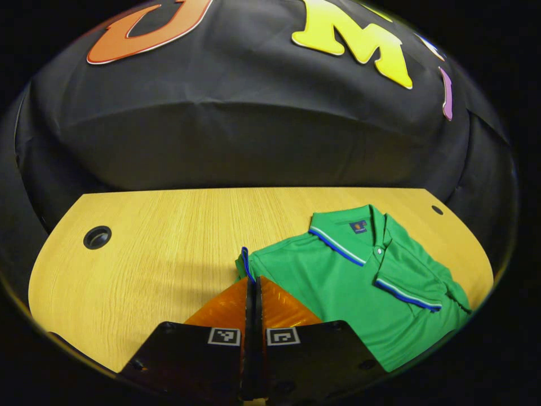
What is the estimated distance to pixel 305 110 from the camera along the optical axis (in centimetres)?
26.6

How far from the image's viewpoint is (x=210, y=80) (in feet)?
0.68

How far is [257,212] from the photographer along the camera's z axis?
0.28 metres

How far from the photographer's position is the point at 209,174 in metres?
0.31

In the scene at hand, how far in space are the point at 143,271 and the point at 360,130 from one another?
1.443 feet

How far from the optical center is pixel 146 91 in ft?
0.60

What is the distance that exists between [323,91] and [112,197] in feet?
1.48

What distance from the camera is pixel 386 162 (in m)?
0.37

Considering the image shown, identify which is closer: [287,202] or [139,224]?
[139,224]

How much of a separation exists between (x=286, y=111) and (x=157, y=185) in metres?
0.28

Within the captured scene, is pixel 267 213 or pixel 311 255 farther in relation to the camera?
pixel 267 213

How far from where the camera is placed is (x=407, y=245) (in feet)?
0.76

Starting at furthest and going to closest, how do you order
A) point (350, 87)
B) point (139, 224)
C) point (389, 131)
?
point (389, 131), point (350, 87), point (139, 224)

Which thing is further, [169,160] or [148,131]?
[169,160]

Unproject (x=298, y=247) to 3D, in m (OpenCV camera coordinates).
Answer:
(0.038, 0.065, 0.228)

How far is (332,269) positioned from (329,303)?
0.172ft

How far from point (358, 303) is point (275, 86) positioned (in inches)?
14.23

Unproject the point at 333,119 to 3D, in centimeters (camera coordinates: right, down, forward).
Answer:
(11.9, -17.3, 28.4)

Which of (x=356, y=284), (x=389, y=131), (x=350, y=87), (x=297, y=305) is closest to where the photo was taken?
(x=297, y=305)

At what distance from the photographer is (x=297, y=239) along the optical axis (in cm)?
23.7

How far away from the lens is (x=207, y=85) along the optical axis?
0.21 metres

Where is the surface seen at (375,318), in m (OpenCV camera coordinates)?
(0.125, 0.147, 0.139)

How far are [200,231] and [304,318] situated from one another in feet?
0.60
